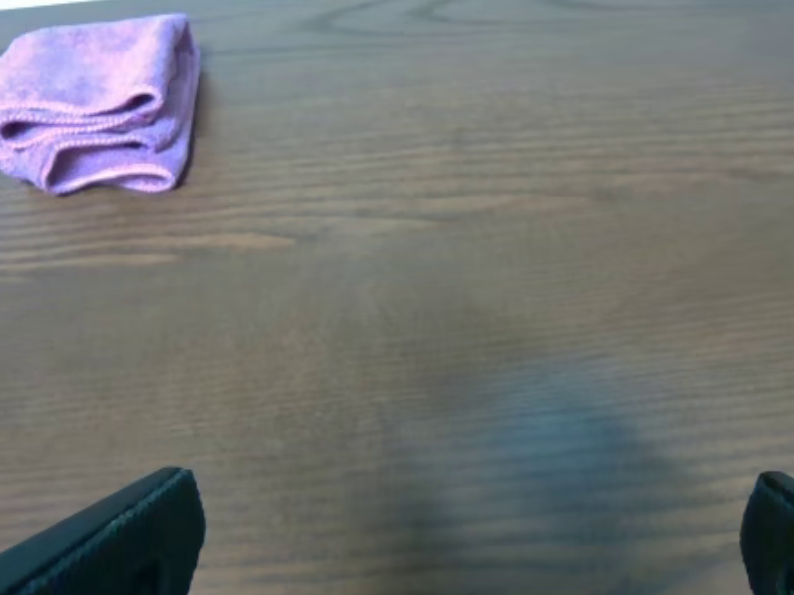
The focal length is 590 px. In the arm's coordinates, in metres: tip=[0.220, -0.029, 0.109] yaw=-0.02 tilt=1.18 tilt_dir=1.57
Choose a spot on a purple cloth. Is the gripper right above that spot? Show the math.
Purple cloth: at (84, 97)
Spot straight below the gripper: below the picture
Offset right in the picture ~ -0.218 m
Offset up in the picture ~ 0.262 m
Picture right, in the arm's axes = (cos(yaw), sin(yaw)) = (cos(-0.02), sin(-0.02)) = (1.000, -0.020)
Picture up, in the arm's axes = (-sin(yaw), cos(yaw)) = (0.020, 1.000)
Move = offset right * picture right + offset up * picture up = -0.218 * (1.000, -0.020) + 0.262 * (0.020, 1.000) = (-0.213, 0.266) m
New position = tip + move = (0.220, -0.029) + (-0.213, 0.266) = (0.007, 0.237) m
Distance to move = sqrt((-0.213)**2 + 0.266**2) = 0.341 m
Lined up (within 0.02 m)? 0.341 >= 0.02, so no
